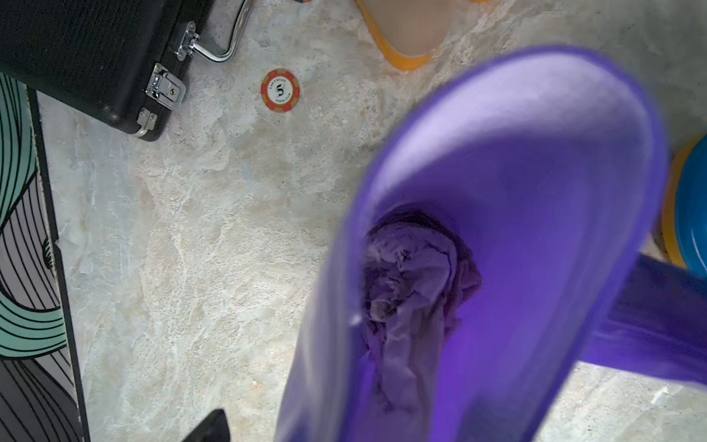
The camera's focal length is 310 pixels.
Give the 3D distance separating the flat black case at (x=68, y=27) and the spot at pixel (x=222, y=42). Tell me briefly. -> Approximately 4.9 in.
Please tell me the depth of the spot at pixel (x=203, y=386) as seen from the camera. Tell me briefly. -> 13.3 in, roughly.
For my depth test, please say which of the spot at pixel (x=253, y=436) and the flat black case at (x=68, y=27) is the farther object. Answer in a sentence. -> The spot at pixel (x=253, y=436) lies farther out.
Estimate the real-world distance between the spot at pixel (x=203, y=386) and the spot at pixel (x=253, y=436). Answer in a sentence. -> It comes to 3.0 in.
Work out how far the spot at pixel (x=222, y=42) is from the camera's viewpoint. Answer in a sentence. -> It's 13.3 in away.
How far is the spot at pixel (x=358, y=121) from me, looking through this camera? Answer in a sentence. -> It's about 13.2 in away.
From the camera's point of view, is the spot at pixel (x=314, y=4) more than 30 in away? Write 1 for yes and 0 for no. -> 0
